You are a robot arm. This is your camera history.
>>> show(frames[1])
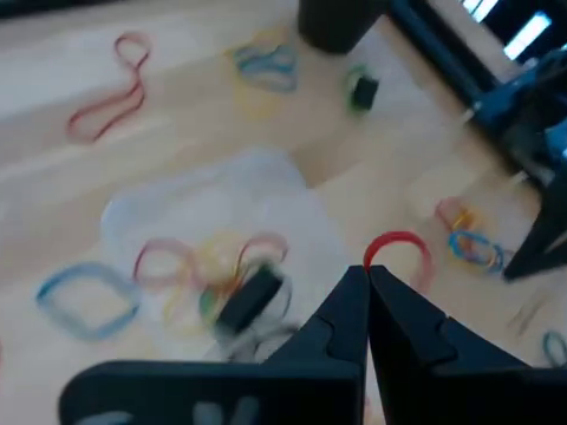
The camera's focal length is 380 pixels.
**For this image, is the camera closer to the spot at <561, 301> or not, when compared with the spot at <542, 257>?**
No.

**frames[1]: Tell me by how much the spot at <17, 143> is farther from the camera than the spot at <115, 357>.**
4.9 cm.

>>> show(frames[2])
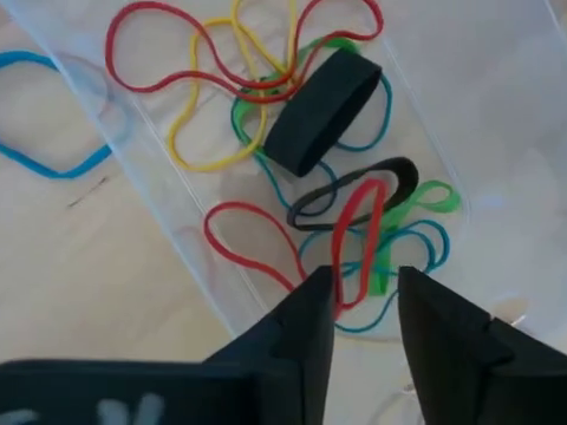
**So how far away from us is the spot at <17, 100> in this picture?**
17.1 cm.

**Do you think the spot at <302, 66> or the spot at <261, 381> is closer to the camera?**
The spot at <261, 381>.

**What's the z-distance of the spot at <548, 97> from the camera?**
19.7 cm.

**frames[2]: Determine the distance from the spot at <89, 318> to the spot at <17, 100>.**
9.7 cm.

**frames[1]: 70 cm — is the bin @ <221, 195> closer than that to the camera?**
Yes.

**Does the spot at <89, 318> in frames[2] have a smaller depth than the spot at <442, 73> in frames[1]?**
Yes.

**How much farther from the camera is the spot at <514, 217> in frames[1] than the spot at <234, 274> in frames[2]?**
26.2 cm.

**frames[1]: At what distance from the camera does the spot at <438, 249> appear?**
39.8 cm.

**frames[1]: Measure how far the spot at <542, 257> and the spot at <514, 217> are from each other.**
18.1 cm.

